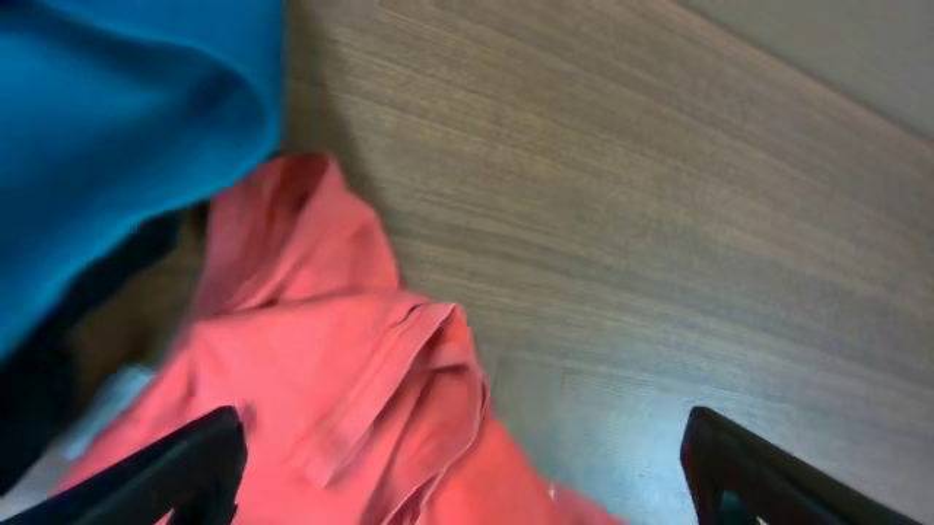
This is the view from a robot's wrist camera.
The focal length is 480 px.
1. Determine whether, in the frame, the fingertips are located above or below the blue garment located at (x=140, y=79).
below
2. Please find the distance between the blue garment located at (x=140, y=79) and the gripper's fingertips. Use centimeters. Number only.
10.5
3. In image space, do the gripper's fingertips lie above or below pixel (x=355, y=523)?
above
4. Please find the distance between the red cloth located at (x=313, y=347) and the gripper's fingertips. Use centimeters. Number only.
9.4
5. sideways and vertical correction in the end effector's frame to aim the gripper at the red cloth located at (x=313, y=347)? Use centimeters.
5.5 to the left; 3.0 down
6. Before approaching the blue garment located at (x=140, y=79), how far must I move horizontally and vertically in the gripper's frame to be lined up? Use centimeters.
7.3 to the left; 6.3 up
